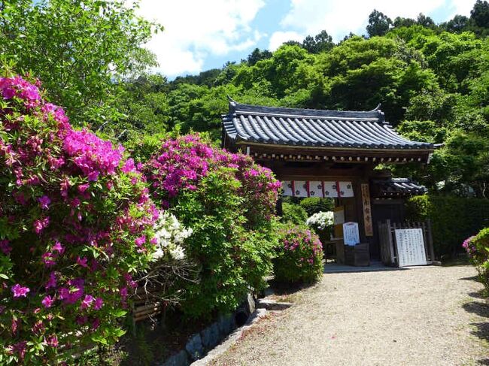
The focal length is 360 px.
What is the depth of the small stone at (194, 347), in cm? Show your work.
Endpoints: (194, 334), (194, 361)
Real span: about 33.9 cm
Span in pixels = 361 - 334 = 27 px
Depth = focal length * real span / span in pixels = 360 * 33.9 / 27 = 452.0 cm
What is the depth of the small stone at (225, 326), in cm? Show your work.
Endpoints: (226, 314), (226, 336)
Real span: about 33.5 cm
Span in pixels = 336 - 314 = 22 px
Depth = focal length * real span / span in pixels = 360 * 33.5 / 22 = 548.2 cm
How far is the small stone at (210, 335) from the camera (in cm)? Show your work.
Endpoints: (212, 323), (212, 348)
Real span: about 34.3 cm
Span in pixels = 348 - 323 = 25 px
Depth = focal length * real span / span in pixels = 360 * 34.3 / 25 = 493.9 cm
